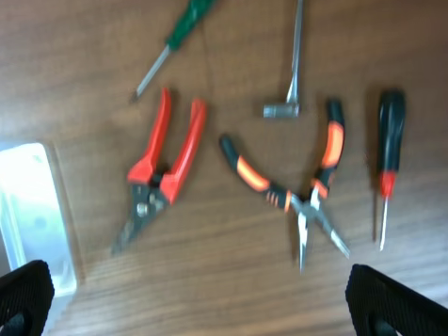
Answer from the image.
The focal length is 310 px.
If this photo were mirrored horizontally, would the pliers seen at (x=154, y=185) appear to the left or right of the red-black screwdriver seen at (x=392, y=109)?
=> Right.
Suppose a hand passes sideways just in front of the lens, blocking the red-black screwdriver seen at (x=392, y=109) earlier than the green screwdriver seen at (x=198, y=12). From which side, left or right, did it enter?
=> Right.
When a scanner sweeps this picture from top to bottom, does it reach the green screwdriver seen at (x=198, y=12) later than the red-black screwdriver seen at (x=392, y=109)?
=> No.
With pixel x increasing to the right, is the pliers seen at (x=154, y=185)'s x-coordinate minus the image centre's x negative or positive?
=> Negative.
